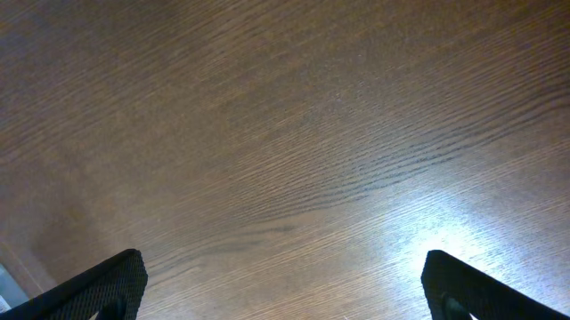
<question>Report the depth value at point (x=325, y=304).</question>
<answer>Approx. 29.4 centimeters.</answer>
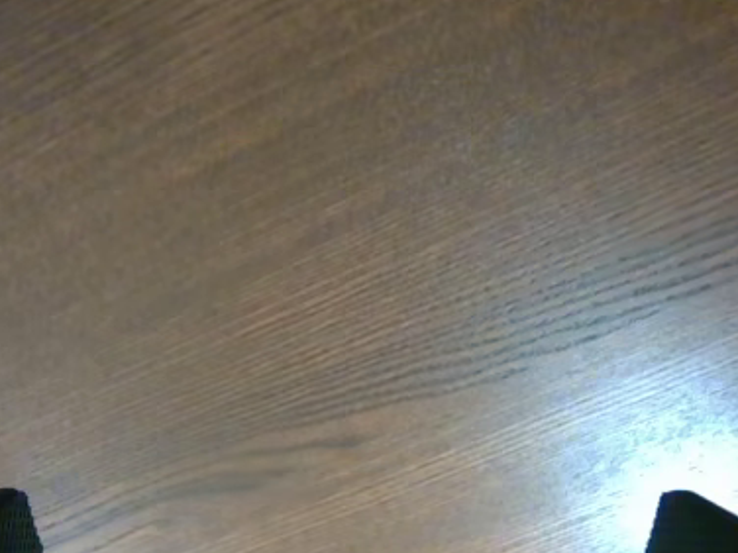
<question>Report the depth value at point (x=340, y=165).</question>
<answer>Approx. 25.4 centimeters.</answer>
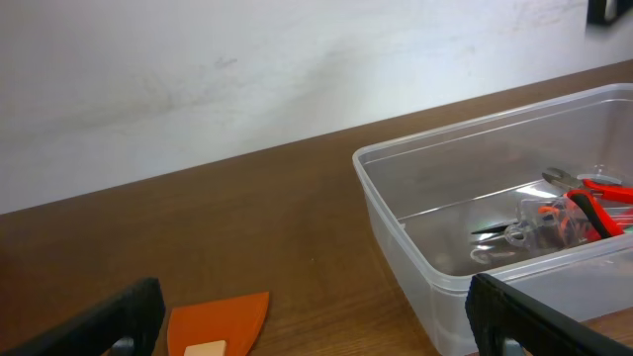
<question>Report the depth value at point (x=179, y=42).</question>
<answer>Approx. 51.7 centimeters.</answer>
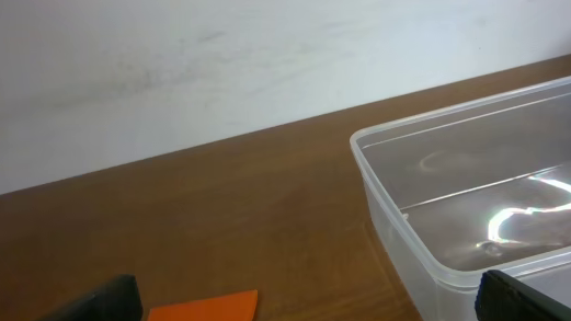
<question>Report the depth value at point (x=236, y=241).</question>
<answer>Approx. 38.5 centimeters.</answer>
